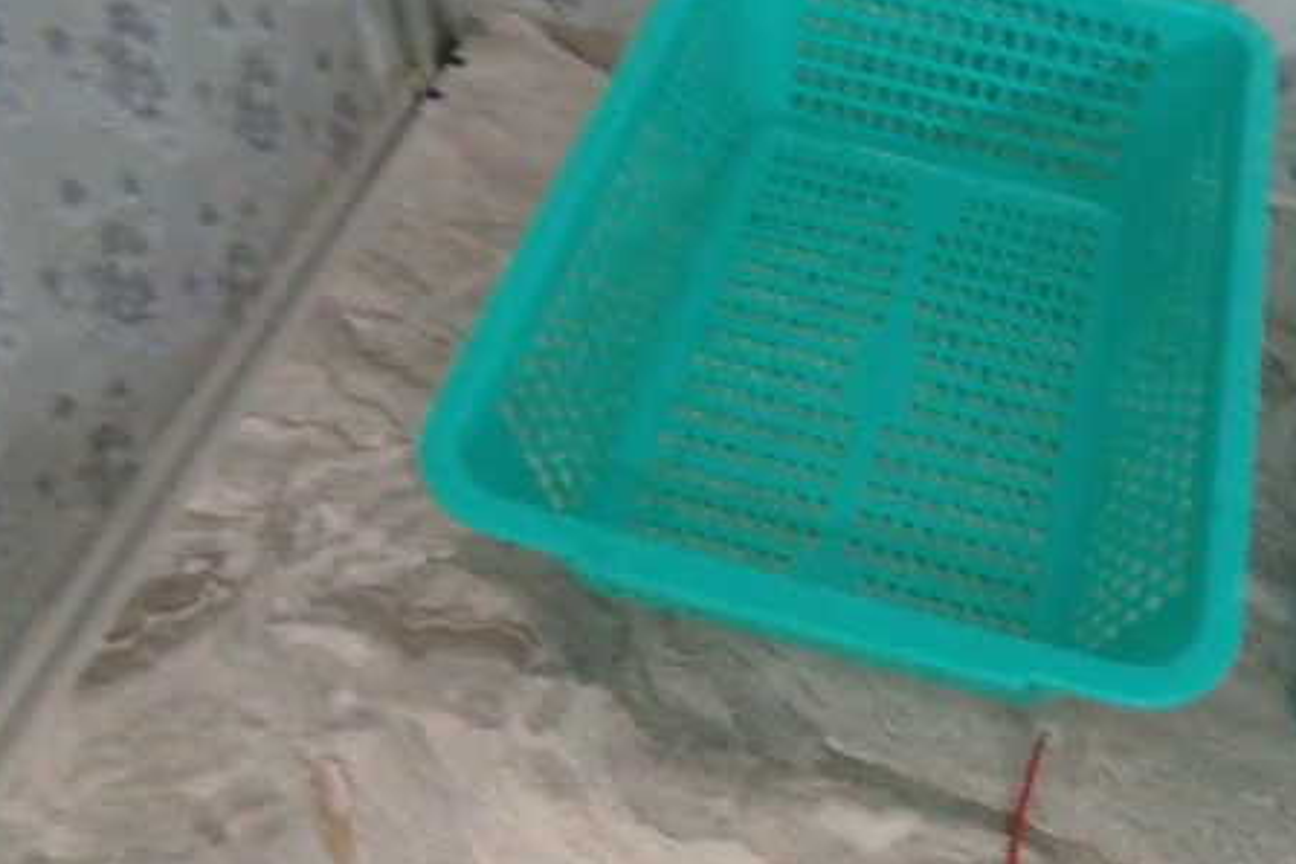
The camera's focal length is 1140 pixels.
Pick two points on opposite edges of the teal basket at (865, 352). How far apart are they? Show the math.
Real span ≈ 26.0 cm
Edge pixels: (550, 198), (1256, 386)
Span in pixels = √((1256 - 550)² + (386 - 198)²) = 731 px
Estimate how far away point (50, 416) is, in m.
0.46
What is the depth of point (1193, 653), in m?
0.34
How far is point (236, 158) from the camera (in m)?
0.53
